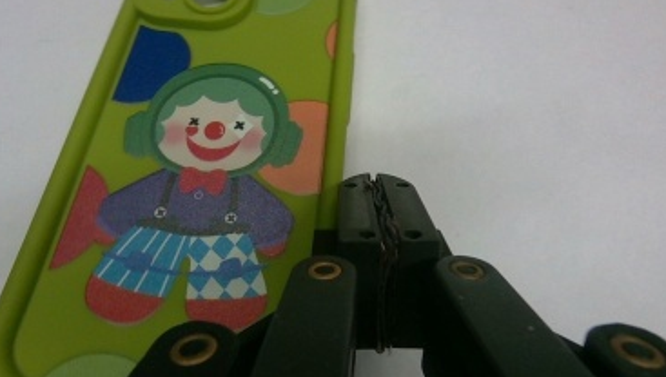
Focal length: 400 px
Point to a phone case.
column 178, row 187
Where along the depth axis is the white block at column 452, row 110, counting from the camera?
I'd need a view that shows the white block, and this one doesn't.
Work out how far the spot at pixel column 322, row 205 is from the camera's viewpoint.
Maybe 10.5 cm.
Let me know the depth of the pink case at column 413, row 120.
I'd need a view that shows the pink case, and this one doesn't.
